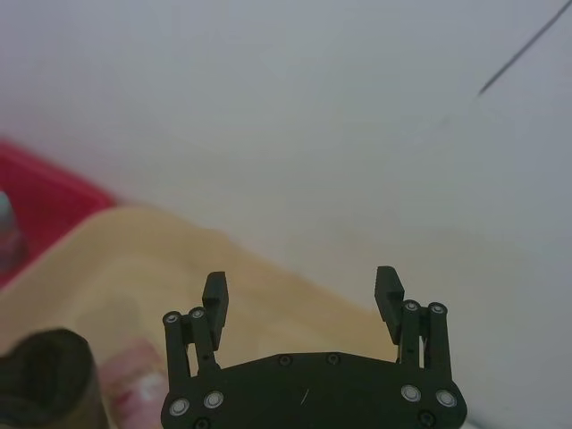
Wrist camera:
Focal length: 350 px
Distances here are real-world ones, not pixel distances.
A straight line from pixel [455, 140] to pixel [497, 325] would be 17.5 cm long.
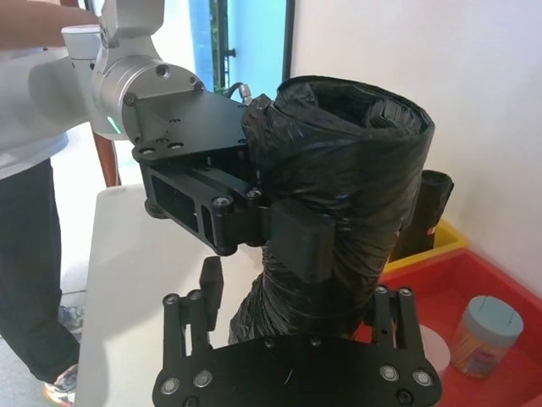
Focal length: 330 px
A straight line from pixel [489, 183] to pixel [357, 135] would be 42.6 cm long.
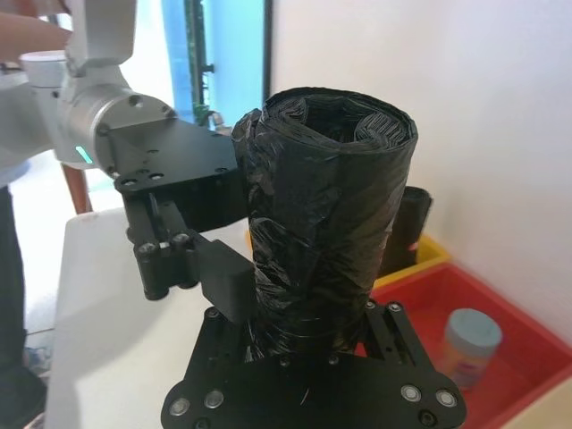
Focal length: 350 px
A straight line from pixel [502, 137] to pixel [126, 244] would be 56.7 cm long.
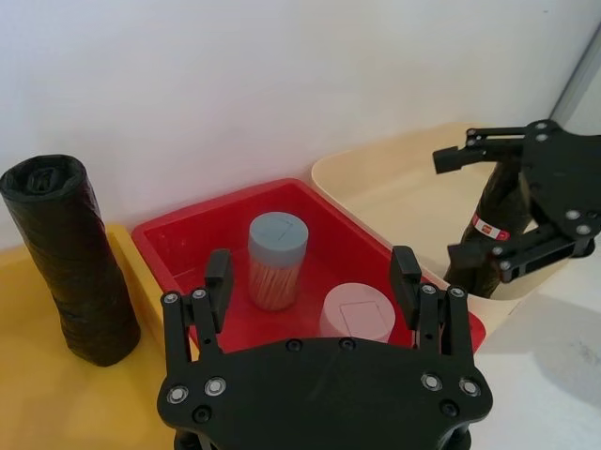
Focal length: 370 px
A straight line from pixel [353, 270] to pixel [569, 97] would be 75.7 cm long.
